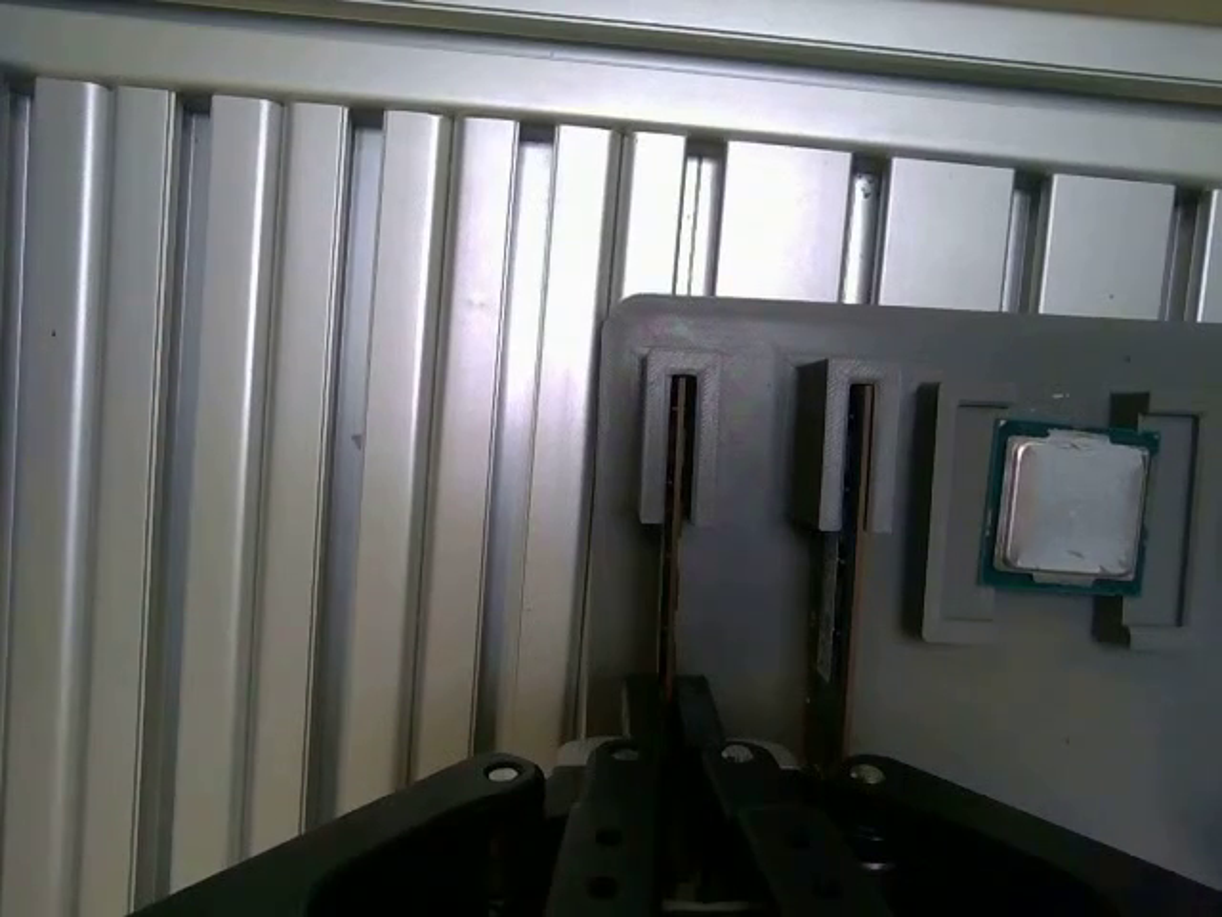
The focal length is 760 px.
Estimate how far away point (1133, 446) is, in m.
0.163
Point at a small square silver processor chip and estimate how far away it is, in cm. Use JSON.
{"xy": [1072, 507], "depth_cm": 16.2}
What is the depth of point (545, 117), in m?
0.174
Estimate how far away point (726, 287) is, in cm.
17.5
